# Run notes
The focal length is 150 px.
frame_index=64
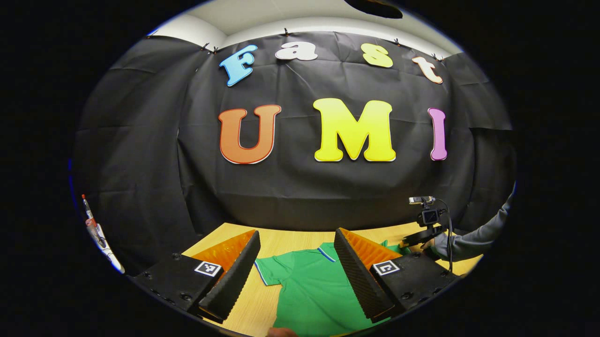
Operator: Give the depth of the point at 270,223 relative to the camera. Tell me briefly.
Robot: 0.63 m from the camera.
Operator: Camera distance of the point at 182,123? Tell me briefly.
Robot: Looks like 0.60 m.
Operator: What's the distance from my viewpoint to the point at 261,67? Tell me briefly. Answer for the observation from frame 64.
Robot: The camera is 0.66 m from the point at 261,67.
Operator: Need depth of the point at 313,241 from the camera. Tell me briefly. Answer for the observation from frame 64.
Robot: 0.51 m from the camera.
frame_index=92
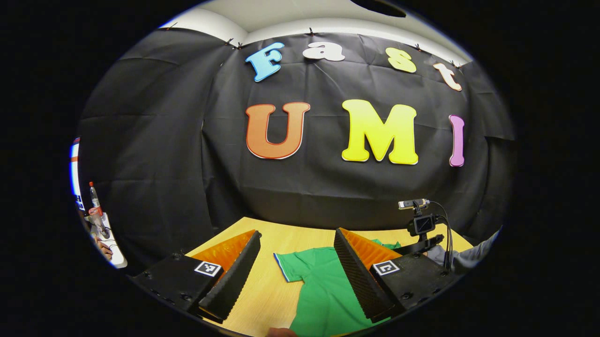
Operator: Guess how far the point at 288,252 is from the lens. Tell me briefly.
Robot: Somewhere near 0.42 m.
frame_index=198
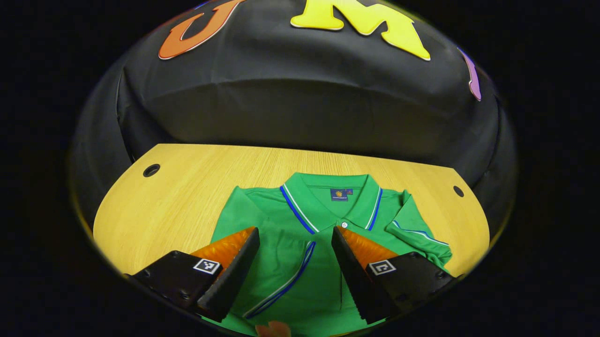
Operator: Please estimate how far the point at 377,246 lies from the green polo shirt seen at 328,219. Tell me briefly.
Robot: approx 0.09 m
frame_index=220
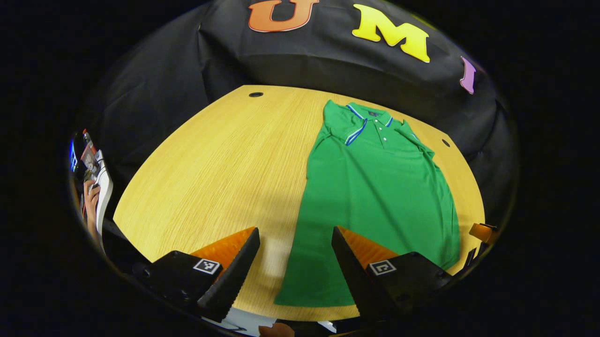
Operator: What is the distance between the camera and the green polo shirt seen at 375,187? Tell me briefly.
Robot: 0.22 m.
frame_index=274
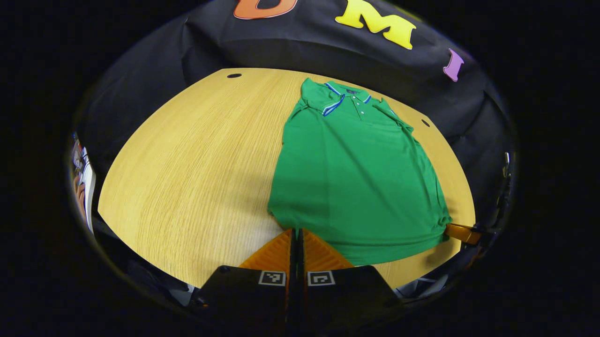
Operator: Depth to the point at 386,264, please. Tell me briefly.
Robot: Approximately 0.14 m.
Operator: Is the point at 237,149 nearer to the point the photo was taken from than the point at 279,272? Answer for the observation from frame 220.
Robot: No
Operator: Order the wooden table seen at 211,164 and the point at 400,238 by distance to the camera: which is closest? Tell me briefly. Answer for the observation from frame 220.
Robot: The point at 400,238 is closest.
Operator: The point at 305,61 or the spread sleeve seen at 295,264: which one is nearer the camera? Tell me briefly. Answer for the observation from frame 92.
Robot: The closer one is the spread sleeve seen at 295,264.
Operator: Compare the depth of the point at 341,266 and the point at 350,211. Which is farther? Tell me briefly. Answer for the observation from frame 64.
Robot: My answer is the point at 350,211.
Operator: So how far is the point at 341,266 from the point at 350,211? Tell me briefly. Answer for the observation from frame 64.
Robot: I'd say 0.28 m.
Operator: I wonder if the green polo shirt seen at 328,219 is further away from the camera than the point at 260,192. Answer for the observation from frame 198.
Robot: No
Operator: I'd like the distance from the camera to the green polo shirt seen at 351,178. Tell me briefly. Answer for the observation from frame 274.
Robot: I'd estimate 0.21 m.
